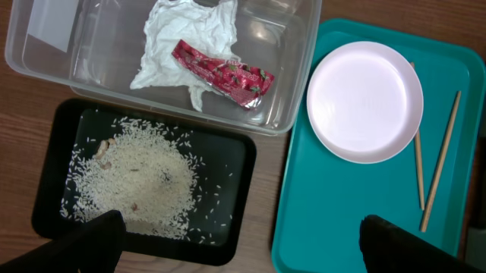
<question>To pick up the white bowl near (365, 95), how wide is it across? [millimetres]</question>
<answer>roughly 187 mm</answer>
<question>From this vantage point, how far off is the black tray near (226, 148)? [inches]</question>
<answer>roughly 14.8 in</answer>
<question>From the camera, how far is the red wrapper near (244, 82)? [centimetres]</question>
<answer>roughly 33.8 cm</answer>
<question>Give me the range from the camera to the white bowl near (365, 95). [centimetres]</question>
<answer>roughly 39.1 cm</answer>
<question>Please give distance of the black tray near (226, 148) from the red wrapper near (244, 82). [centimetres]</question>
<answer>roughly 10.3 cm</answer>
